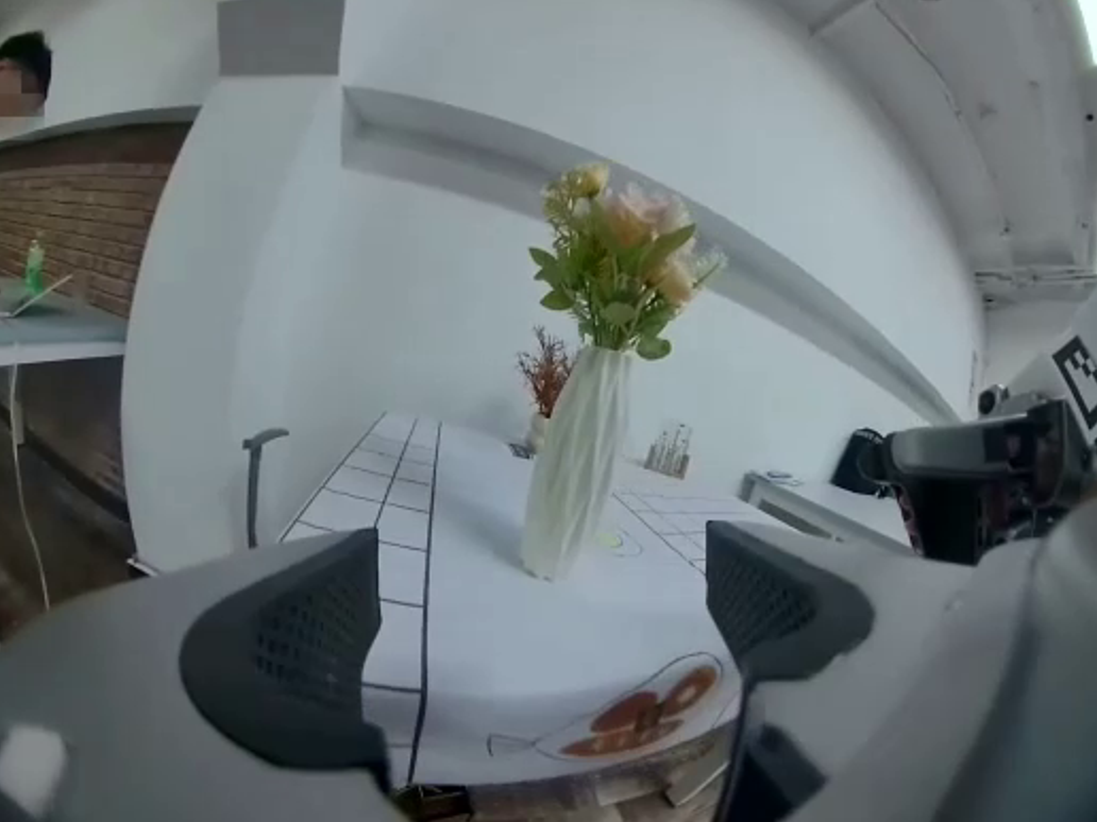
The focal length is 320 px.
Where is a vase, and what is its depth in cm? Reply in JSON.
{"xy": [572, 470], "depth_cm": 24.9}
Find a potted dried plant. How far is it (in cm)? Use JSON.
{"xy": [545, 368], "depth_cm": 67.0}
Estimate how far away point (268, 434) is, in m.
0.47
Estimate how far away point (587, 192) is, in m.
0.28
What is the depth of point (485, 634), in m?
0.18
